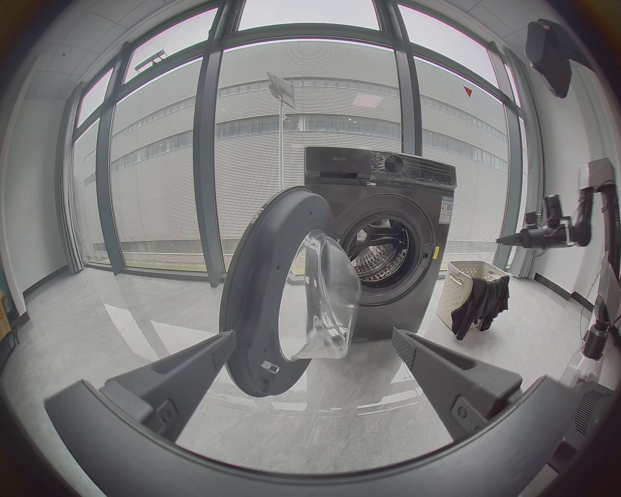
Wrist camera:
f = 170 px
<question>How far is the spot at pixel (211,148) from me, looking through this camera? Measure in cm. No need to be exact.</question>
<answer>101 centimetres or so.</answer>
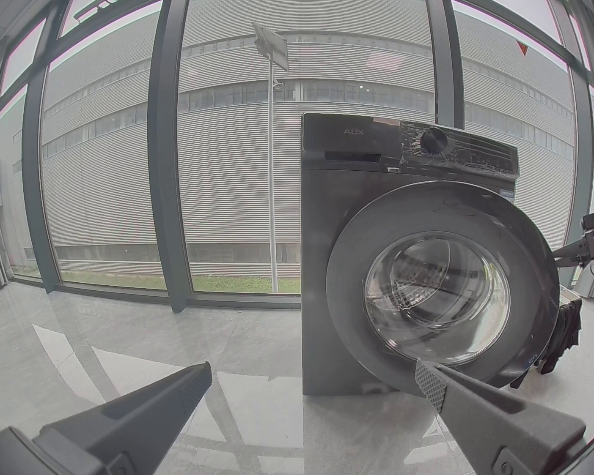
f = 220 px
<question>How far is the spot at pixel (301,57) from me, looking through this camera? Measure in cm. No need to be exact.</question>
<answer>95 centimetres or so.</answer>
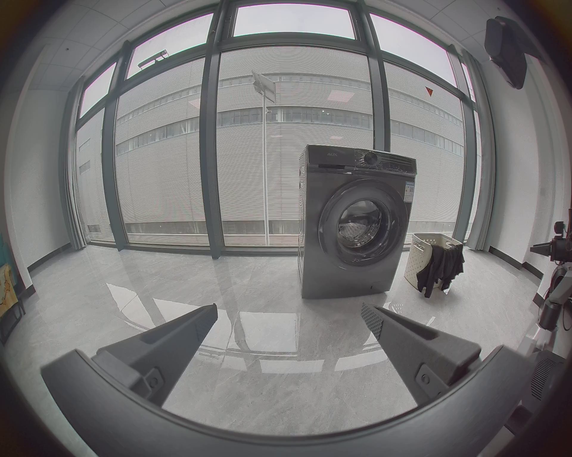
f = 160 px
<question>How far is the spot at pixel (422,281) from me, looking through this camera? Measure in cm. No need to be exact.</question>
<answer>76 centimetres or so.</answer>
